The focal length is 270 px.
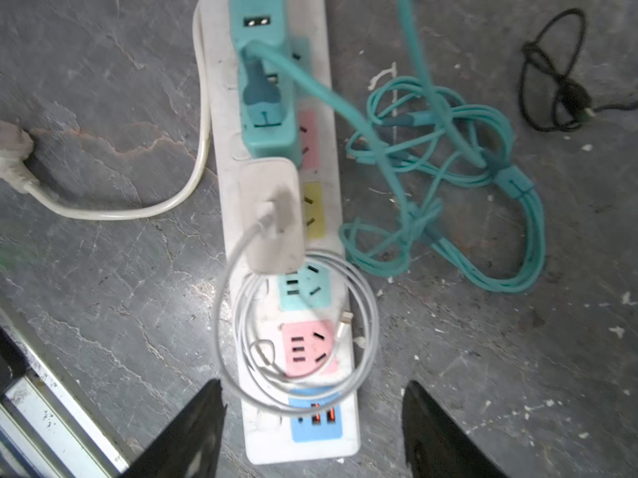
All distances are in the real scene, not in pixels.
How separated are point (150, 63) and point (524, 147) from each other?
28.4 cm

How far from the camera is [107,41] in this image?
19.5cm

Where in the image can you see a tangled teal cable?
(534, 231)

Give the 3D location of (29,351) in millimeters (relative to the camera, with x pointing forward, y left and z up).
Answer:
(205, 226, -82)

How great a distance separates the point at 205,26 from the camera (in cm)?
16.8

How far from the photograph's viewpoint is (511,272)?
0.675 ft

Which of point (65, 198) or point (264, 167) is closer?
point (264, 167)

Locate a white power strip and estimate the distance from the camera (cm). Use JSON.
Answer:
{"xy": [333, 449], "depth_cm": 18.1}

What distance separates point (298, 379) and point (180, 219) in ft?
0.451

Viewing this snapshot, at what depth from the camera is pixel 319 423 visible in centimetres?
18.1

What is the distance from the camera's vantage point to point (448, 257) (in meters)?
0.190

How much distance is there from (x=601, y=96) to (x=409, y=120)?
0.481 ft

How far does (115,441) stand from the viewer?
0.209m

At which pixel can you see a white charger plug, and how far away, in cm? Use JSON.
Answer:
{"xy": [273, 211], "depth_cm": 10.9}

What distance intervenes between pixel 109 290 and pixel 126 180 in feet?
0.263

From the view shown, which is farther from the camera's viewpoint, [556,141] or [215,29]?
[556,141]

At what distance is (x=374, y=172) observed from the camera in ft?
0.659

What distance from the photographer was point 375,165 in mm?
200

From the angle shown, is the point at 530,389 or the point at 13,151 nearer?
the point at 13,151

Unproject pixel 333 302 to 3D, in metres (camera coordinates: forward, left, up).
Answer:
(0.175, -0.009, -0.039)
